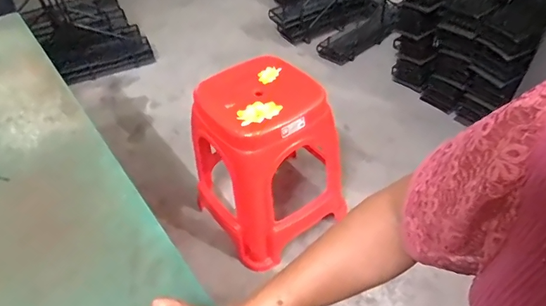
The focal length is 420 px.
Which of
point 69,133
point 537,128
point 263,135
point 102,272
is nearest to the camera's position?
point 537,128

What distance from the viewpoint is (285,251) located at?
50.36 inches

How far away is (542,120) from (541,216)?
4.7cm

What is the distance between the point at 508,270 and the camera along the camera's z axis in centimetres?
22.7

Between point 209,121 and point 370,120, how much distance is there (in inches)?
31.98

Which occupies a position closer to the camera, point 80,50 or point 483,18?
point 483,18

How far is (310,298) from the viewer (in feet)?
1.289

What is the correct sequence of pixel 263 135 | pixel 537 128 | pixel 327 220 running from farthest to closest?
pixel 327 220 → pixel 263 135 → pixel 537 128

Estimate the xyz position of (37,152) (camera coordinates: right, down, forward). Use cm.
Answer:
(-44.4, -0.2, 78.4)

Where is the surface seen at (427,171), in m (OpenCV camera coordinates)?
(0.121, 0.015, 0.326)

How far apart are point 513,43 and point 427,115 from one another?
463mm

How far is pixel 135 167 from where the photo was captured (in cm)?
170.0

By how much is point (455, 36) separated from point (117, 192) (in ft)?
4.698

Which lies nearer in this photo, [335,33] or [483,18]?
[483,18]

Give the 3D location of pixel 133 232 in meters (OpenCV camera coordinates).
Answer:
(-0.211, 0.121, 0.629)

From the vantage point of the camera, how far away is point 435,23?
1.771 meters

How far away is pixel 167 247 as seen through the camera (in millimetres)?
597

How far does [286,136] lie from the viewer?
102.2 centimetres

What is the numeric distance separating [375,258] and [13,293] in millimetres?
489

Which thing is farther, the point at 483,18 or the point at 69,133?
the point at 483,18

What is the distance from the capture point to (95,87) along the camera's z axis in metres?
2.009

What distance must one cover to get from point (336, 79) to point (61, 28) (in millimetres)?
1418

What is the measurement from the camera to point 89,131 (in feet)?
2.658
